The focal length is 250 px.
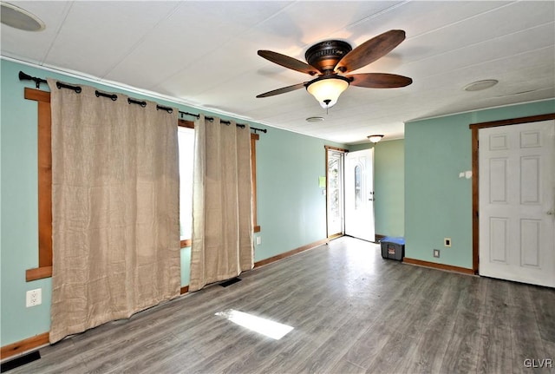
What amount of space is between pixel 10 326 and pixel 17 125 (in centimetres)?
159

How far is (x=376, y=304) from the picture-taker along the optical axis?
280 cm

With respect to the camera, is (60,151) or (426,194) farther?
(426,194)

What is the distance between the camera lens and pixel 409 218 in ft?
13.8

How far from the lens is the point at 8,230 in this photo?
199cm

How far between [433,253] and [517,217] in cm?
116

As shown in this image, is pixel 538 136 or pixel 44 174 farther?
pixel 538 136

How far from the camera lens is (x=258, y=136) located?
13.3ft

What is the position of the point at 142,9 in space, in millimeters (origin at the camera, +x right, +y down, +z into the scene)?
(-767, -1012, 1441)

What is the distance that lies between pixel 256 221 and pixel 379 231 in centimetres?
353

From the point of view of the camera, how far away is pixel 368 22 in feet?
5.15

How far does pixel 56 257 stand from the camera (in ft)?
7.03

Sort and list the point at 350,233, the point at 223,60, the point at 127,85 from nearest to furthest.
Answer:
1. the point at 223,60
2. the point at 127,85
3. the point at 350,233

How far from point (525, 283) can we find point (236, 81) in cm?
435

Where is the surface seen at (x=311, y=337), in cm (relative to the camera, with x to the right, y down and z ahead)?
(30, 131, 222)

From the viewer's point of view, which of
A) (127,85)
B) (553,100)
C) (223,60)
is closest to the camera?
(223,60)

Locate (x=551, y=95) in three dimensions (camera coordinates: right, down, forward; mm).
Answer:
(3205, -1077, 2967)

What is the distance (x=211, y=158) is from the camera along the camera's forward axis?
10.8 feet

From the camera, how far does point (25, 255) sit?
2.06m

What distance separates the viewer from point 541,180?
125 inches

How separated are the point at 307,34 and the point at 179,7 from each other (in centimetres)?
79

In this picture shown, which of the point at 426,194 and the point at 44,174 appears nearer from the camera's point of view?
the point at 44,174

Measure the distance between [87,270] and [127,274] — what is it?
0.34 meters
